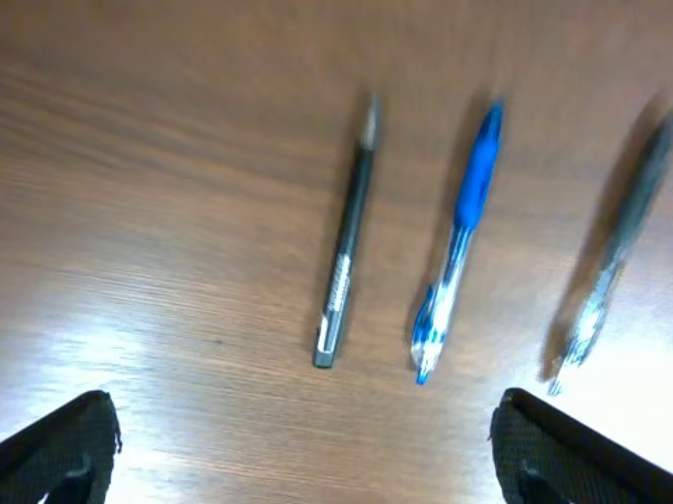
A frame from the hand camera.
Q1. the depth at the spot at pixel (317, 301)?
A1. approx. 239 millimeters

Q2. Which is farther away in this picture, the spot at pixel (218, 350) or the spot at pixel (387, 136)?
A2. the spot at pixel (218, 350)

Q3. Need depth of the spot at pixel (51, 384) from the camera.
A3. approx. 260 millimeters

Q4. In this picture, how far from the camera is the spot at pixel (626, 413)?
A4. approx. 255 millimeters

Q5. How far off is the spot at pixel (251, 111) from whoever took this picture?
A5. approx. 210 millimeters

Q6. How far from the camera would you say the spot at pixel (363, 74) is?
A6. approx. 205 millimeters

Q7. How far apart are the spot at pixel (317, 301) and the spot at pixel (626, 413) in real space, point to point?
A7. approx. 180 millimeters

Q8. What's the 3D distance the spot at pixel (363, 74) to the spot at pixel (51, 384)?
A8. approx. 247 millimeters

